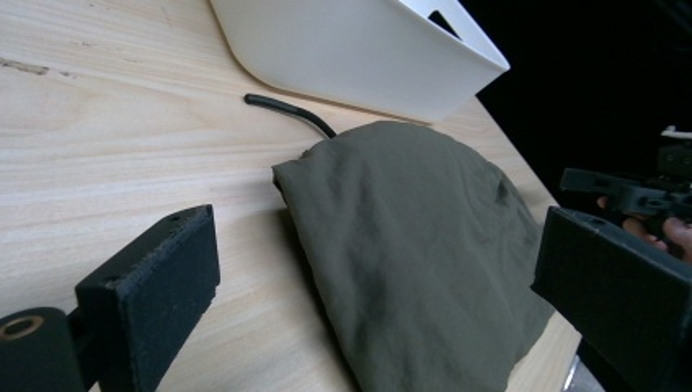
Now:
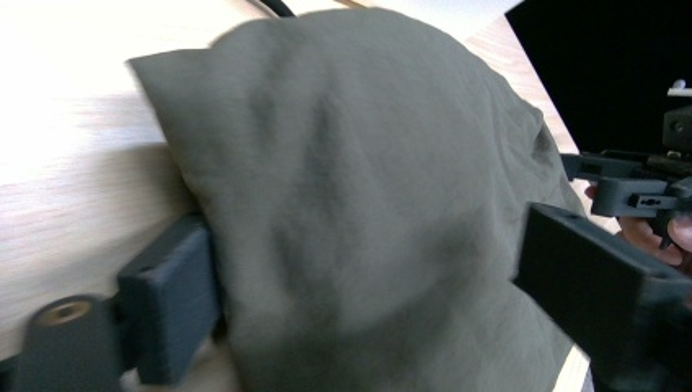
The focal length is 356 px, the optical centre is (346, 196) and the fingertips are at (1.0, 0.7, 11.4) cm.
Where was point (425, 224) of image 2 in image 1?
[424, 242]
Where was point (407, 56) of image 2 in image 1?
[405, 148]
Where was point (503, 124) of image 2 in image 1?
[470, 182]
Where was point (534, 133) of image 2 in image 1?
[495, 185]
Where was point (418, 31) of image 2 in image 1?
[408, 132]
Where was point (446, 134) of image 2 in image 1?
[433, 190]
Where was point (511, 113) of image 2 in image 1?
[476, 173]
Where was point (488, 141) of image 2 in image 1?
[458, 194]
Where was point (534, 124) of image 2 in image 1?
[494, 179]
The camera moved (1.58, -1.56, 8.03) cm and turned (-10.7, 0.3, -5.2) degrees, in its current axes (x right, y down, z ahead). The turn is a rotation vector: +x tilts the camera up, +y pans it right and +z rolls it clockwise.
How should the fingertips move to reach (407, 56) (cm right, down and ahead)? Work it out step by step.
In image 1: (405, 148)
Lens distortion: small
With the camera's turn undone = (405, 148) rotated by (10.7, -0.3, 5.2) degrees = (413, 84)
Disparity in y = 84 - 56 = 28 px
Pixels from centre = 84 - 196 = -112 px
Depth = (focal length * move down - pixels from centre * move ahead) / disparity = (356 * (-1.56) - (-112) * 8.03) / 28 = (-555.36 - (-899.36)) / 28 = 344 / 28 = 12.3 cm
Right of the camera = (x - centre x) * depth / focal length = (407 - 346) * 12.3 / 356 = 2.1 cm
Down from the camera = (y - centre y) * depth / focal length = (56 - 196) * 12.3 / 356 = -4.8 cm
From the fingertips = (right, down, depth) - fingertips = (2.1, -4.8, 12.3) - (1.0, 0.7, 11.4) = (1.1, -5.5, 0.9) cm
Would closing now pinch that exact spot? no
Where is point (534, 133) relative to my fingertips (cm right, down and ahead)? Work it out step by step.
In image 1: (495, 185)
Lens distortion: small
With the camera's turn undone = (495, 185) rotated by (10.7, -0.3, 5.2) degrees = (499, 131)
Disparity in x = 499 - 534 = -35 px
Pixels from centre = 499 - 346 = 153 px
Depth = (focal length * move right - pixels from centre * move ahead) / disparity = (356 * 1.58 - 153 * 8.03) / (-35) = (562.48 - 1228.59) / (-35) = -666.11 / (-35) = 19.0 cm
Right of the camera = (x - centre x) * depth / focal length = (534 - 346) * 19.0 / 356 = 10.0 cm
Down from the camera = (y - centre y) * depth / focal length = (133 - 196) * 19.0 / 356 = -3.4 cm
From the fingertips = (right, down, depth) - fingertips = (10.0, -3.4, 19.0) - (1.0, 0.7, 11.4) = (9.0, -4.1, 7.6) cm
Would closing now pinch that exact spot? no
